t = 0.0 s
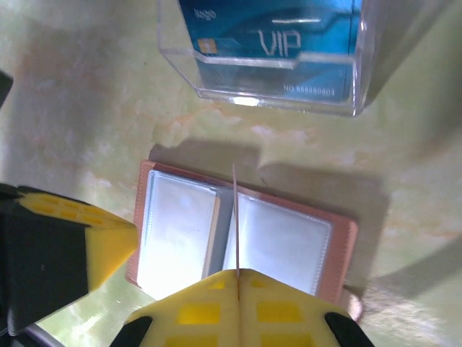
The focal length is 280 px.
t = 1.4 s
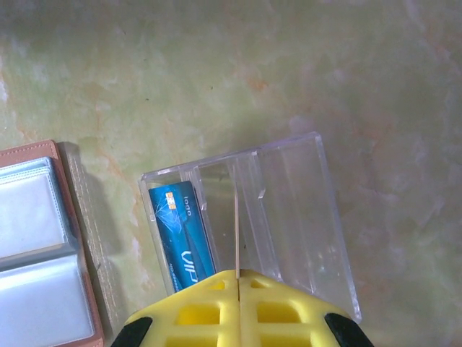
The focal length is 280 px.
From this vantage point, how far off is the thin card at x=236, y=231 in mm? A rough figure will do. 206 millimetres.
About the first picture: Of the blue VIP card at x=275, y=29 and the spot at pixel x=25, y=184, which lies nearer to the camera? The blue VIP card at x=275, y=29.
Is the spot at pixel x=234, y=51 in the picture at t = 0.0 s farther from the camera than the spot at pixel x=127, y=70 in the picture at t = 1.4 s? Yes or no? No.
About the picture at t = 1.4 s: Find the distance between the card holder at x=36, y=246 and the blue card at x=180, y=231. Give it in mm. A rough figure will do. 109 millimetres.
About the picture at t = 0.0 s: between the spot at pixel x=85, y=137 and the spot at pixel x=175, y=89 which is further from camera The spot at pixel x=85, y=137.
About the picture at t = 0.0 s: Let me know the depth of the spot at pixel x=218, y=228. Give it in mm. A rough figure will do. 182 millimetres.
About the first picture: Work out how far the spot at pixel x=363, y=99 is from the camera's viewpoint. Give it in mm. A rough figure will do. 145 millimetres.
